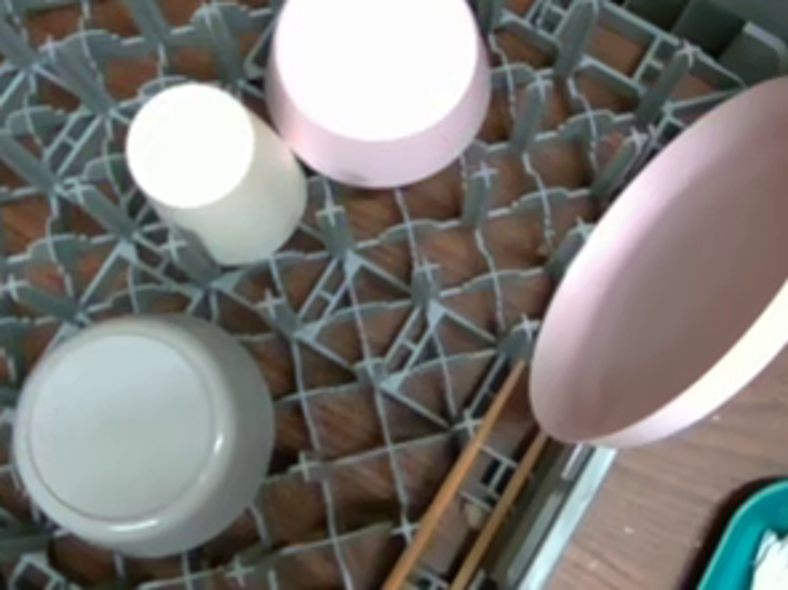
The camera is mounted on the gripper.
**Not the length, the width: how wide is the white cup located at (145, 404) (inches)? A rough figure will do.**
Around 4 in.

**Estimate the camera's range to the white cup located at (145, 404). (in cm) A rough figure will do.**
Around 38 cm.

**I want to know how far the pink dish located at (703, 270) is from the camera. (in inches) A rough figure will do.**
Around 15 in.

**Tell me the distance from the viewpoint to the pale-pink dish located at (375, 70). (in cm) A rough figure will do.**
Around 41 cm.

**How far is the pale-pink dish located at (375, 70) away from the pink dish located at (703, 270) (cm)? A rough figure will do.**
Around 18 cm.

